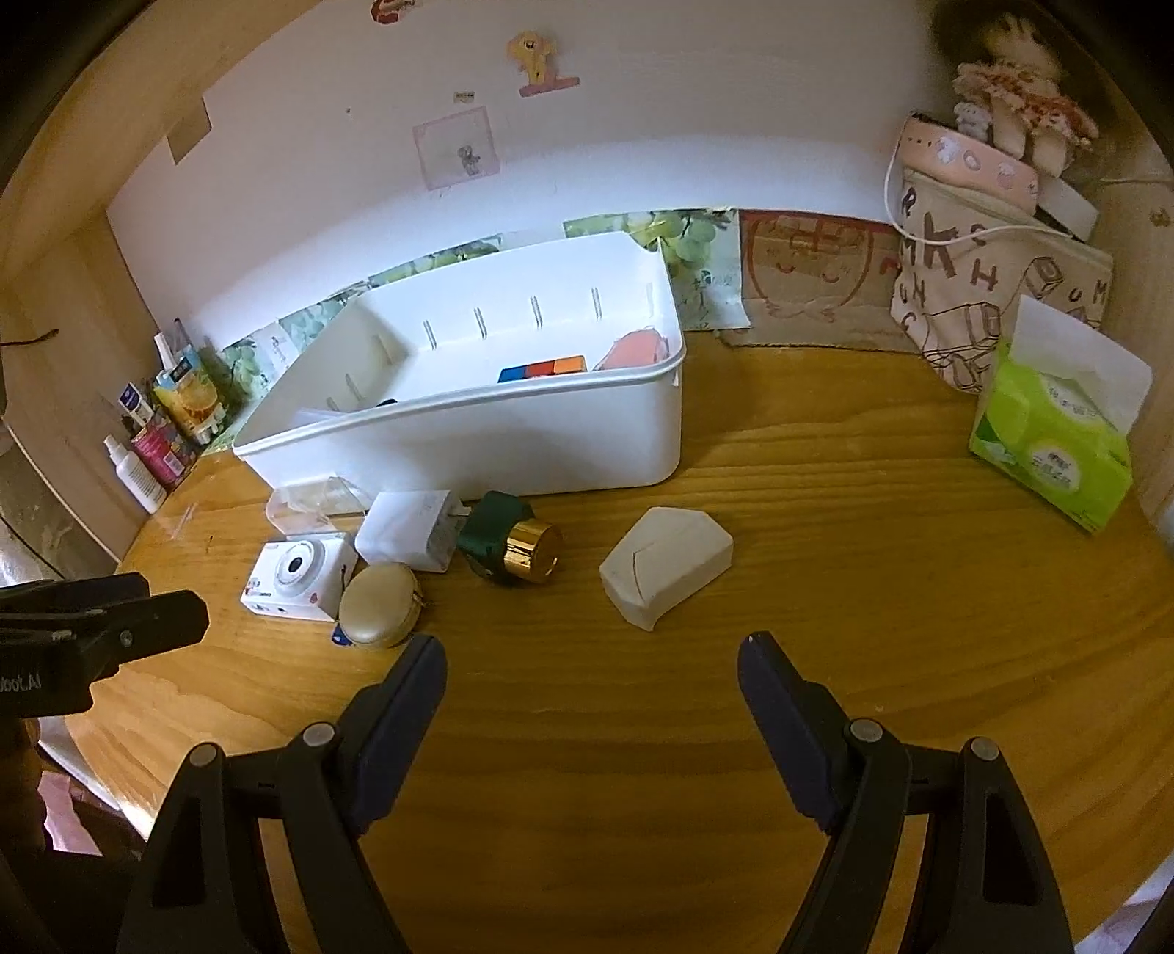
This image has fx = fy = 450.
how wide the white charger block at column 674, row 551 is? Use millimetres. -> I'd say 42 mm.
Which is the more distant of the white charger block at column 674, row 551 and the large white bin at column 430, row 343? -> The large white bin is deeper.
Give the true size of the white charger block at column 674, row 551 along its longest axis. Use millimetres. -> around 61 mm
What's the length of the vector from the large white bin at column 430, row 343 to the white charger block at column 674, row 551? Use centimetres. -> Close to 36.7 cm.
